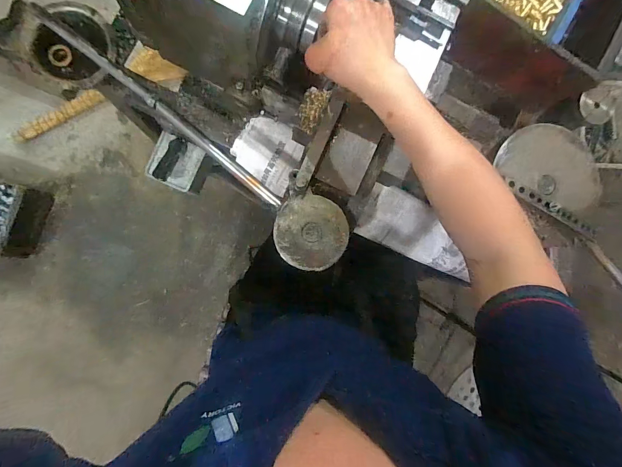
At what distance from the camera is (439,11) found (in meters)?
0.457

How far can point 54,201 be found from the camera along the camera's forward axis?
123.6 cm

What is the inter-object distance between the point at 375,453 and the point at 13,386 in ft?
4.770

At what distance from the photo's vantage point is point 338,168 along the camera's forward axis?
0.475m

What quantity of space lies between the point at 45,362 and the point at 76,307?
207mm

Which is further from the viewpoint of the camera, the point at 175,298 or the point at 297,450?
the point at 175,298

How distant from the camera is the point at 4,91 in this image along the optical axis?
118.4 centimetres

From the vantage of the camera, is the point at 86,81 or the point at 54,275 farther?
the point at 54,275

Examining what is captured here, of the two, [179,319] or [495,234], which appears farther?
[179,319]

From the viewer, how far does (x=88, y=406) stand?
4.018ft

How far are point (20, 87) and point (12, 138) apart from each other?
0.187 metres

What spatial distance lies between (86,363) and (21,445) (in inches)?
46.03

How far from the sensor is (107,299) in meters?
1.269

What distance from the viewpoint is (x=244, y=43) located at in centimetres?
37.1

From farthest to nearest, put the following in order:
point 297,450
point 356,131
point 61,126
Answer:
point 61,126
point 356,131
point 297,450

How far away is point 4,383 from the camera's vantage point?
3.742 feet

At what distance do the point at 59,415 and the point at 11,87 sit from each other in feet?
3.820

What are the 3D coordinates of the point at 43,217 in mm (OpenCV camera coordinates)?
(-956, -59, 1207)

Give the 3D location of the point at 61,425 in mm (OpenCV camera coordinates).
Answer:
(-871, 670, 1181)

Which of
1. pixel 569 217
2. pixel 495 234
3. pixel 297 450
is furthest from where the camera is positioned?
pixel 569 217

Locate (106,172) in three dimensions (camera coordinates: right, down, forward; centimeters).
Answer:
(-76.9, -22.8, 126.9)

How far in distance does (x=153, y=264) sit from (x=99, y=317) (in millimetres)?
270

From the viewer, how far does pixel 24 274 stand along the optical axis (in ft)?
3.912
